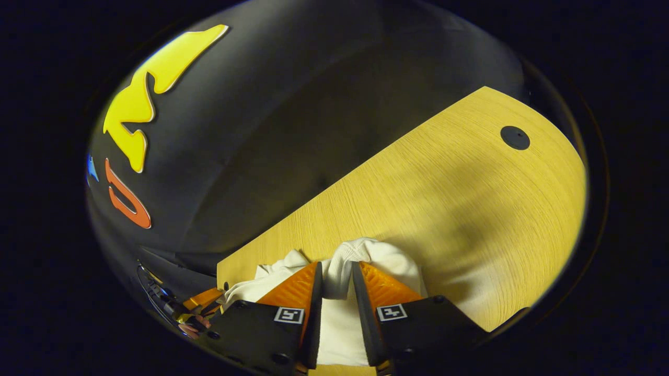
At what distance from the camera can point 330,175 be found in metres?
0.33

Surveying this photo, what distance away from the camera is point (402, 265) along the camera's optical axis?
133 mm

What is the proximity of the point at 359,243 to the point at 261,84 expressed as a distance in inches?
10.13

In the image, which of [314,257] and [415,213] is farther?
[314,257]

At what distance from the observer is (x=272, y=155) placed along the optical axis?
264 mm

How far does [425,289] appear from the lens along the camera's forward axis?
14.0 centimetres

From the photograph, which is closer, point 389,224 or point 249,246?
point 389,224

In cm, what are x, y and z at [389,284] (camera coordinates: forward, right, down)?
(9.9, 3.8, 7.5)

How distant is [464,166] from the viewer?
18.9 cm

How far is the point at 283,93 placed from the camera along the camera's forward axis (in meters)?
0.19

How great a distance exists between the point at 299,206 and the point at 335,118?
23.4 cm

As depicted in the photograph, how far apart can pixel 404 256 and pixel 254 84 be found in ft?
0.97

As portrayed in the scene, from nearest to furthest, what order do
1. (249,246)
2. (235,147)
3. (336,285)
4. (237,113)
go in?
(336,285)
(237,113)
(235,147)
(249,246)

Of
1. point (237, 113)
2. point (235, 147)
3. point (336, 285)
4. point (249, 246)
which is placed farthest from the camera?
point (249, 246)

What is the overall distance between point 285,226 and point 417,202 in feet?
0.95

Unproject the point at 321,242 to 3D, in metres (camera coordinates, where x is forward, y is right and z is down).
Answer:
(0.284, -0.025, 0.101)

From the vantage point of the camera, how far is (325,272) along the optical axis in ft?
0.46

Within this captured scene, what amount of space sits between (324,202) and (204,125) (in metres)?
0.28

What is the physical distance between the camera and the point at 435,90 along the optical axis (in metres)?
0.22

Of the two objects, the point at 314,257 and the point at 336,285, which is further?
the point at 314,257

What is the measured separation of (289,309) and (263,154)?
0.26 m

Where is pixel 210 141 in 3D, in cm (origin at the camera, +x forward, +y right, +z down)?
(20.8, -20.5, -9.5)

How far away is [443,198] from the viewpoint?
7.55 inches
